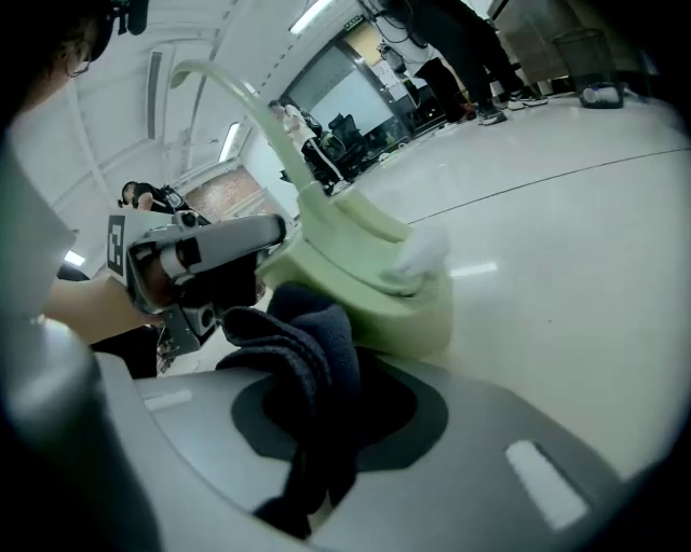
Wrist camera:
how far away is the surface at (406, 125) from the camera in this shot 2.330 m
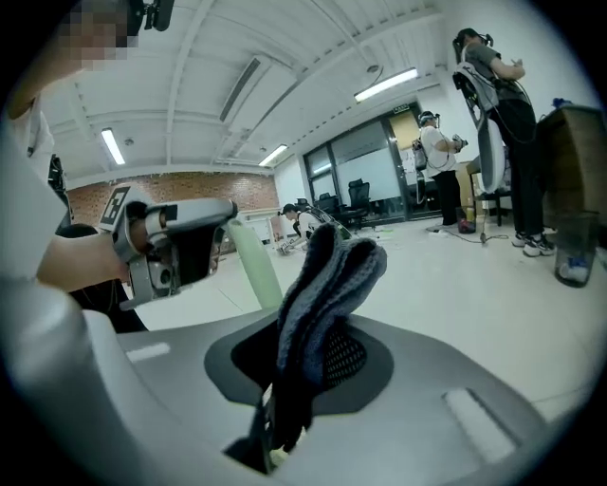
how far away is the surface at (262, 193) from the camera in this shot 4.747 m
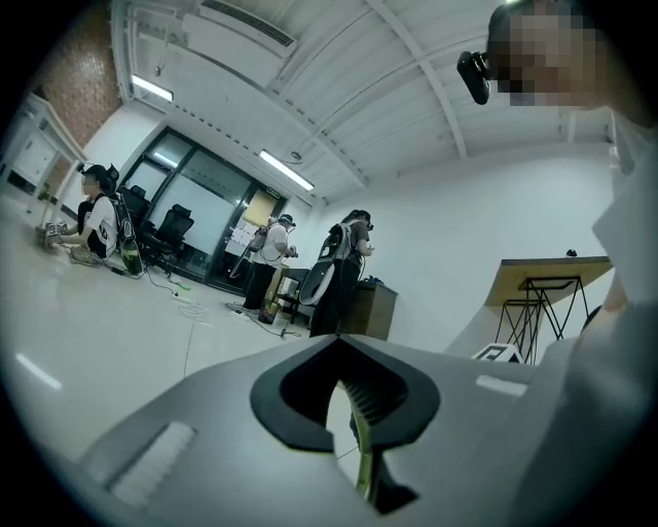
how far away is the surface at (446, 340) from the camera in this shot 1.154 m
